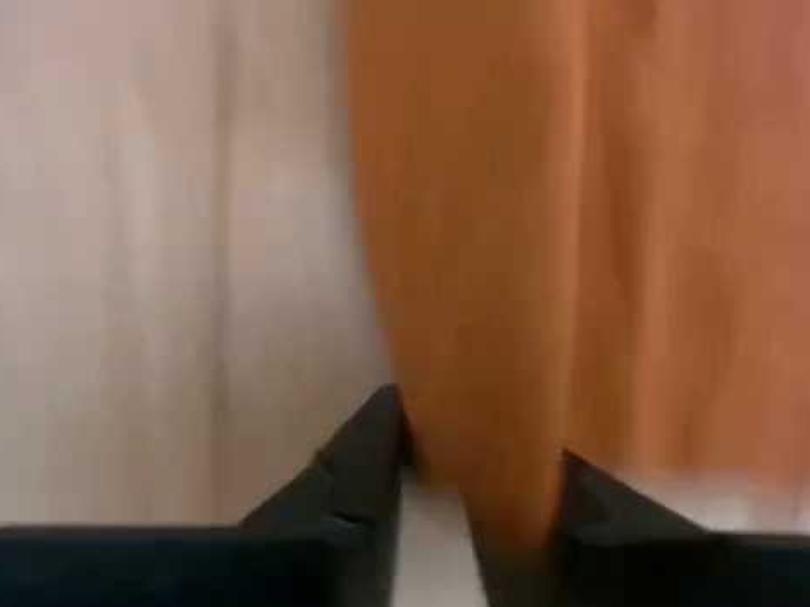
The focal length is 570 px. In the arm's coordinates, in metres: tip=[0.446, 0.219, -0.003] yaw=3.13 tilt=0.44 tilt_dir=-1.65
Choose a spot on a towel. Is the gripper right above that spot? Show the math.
Towel: at (488, 430)
Where the gripper would land: (431, 405)
Error right in the picture ≈ 0.006 m
Error up in the picture ≈ -0.002 m
Picture right, in the arm's axes = (cos(yaw), sin(yaw)) = (cos(3.13), sin(3.13)) = (-1.000, 0.012)
Picture up, in the arm's axes = (-sin(yaw), cos(yaw)) = (-0.012, -1.000)
Move = error right × picture right + error up × picture up = 0.006 × (-1.000, 0.012) + (-0.002) × (-0.012, -1.000) = (-0.006, 0.002) m
Goal = tip + move = (0.446, 0.219) + (-0.006, 0.002) = (0.440, 0.221) m
Distance to move = √((-0.006)² + 0.002²) = 0.006 m
Lined up (within 0.02 m)? 0.006 < 0.02, so yes
